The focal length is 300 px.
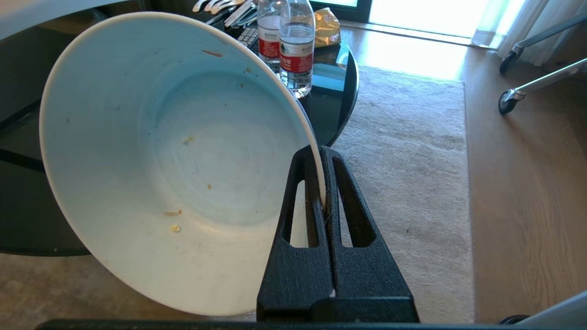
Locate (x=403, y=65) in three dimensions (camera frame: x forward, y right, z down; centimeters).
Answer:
(150.8, 55.7, -52.1)

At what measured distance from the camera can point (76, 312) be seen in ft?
2.407

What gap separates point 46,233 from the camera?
38.5cm

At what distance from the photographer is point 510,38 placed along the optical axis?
1.460 m

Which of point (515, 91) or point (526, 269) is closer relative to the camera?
point (526, 269)

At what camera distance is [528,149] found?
1.105m

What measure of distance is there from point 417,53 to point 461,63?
226 mm

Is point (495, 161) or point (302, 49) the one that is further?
point (495, 161)

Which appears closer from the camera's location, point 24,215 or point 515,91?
point 24,215

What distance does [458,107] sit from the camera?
1264mm

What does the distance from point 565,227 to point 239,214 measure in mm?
1123

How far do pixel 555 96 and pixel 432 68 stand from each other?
1.759 ft

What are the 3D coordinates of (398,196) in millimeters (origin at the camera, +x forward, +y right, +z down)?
(970, 342, 97)

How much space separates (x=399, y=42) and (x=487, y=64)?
464 millimetres

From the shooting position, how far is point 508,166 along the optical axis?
105.2 centimetres

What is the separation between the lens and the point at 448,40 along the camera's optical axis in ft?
5.475

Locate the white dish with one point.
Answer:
(174, 160)

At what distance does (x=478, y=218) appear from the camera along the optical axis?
2.981 feet
